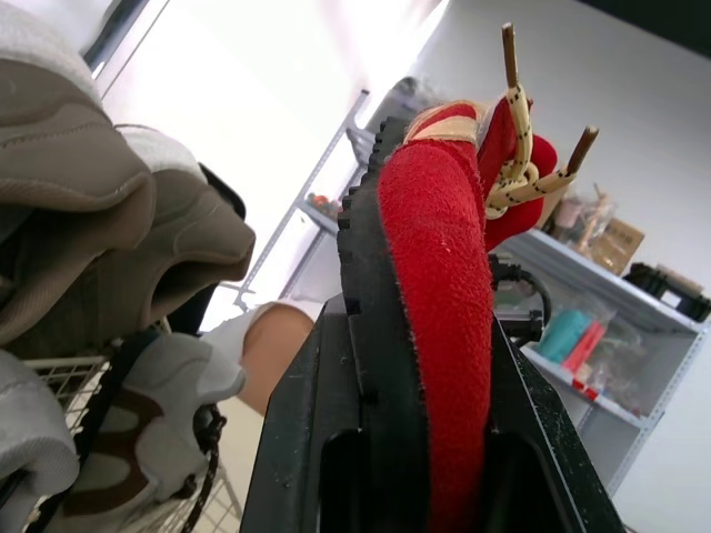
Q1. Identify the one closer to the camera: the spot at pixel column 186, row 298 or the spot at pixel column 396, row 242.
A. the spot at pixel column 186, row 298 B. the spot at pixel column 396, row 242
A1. B

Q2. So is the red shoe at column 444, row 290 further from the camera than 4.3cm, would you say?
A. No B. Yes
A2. B

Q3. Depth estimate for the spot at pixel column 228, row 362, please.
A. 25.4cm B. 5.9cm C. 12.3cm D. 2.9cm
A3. A

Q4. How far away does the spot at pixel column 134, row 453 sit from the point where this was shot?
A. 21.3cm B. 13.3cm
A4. A

